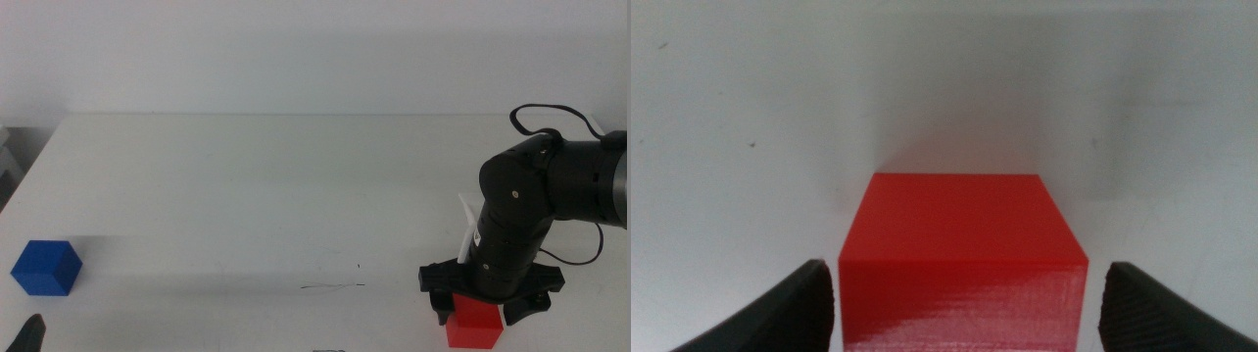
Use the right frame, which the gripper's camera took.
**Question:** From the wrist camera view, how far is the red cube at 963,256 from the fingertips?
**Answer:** The distance from the fingertips to the red cube at 963,256 is 25 millimeters.

